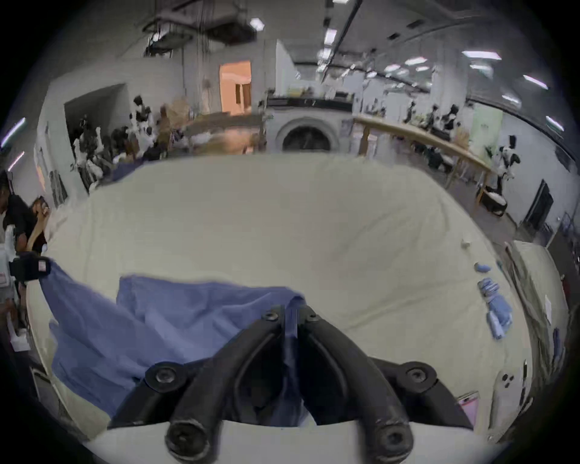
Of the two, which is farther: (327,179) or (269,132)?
(269,132)

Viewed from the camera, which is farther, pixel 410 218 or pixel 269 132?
pixel 269 132

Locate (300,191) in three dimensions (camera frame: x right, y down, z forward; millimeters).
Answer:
(27, -109, 449)

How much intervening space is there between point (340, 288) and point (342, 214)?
186 millimetres

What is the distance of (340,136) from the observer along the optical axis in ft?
3.335

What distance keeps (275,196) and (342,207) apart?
0.170m

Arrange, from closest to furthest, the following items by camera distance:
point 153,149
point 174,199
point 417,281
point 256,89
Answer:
point 417,281 → point 174,199 → point 153,149 → point 256,89

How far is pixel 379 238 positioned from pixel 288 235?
185mm

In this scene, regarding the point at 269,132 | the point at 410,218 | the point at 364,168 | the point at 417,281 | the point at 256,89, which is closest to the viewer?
the point at 417,281

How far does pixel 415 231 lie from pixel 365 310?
25.0cm

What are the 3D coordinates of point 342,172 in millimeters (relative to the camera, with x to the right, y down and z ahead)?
(181, -204, 551)

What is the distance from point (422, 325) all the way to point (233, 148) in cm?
157.5

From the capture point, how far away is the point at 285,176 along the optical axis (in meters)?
0.518

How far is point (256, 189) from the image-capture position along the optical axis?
45.9cm

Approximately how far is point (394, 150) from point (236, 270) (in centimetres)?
457.3

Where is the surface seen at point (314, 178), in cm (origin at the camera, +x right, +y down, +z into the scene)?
(7.5, -16.5, 50.9)

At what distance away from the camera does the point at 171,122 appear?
3.394 ft

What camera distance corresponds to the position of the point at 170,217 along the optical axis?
0.368m

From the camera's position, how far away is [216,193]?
44.7cm

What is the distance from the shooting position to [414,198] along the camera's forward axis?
44.7 cm

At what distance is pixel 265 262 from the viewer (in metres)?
0.279

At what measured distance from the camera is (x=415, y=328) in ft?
0.598

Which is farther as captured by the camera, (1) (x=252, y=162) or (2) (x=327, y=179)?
(1) (x=252, y=162)
